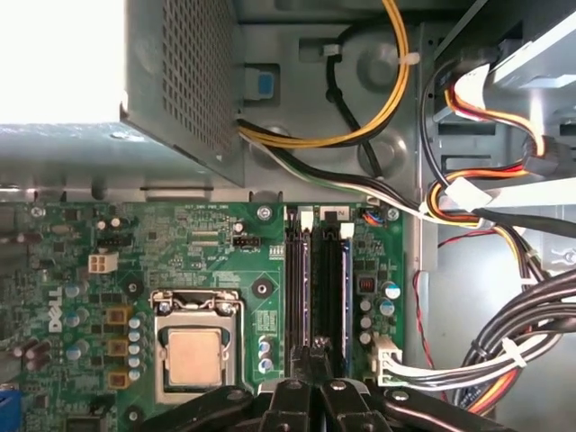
Along the camera's viewing axis, the processor socket at x=193, y=355 is 19.9 cm out.
Along the camera's viewing axis, point x=32, y=356 is 19.5 cm out.
Along the camera's viewing axis, point x=84, y=128 is 6.7 cm out.
Along the camera's viewing axis, point x=333, y=77 is 21.0 cm out.
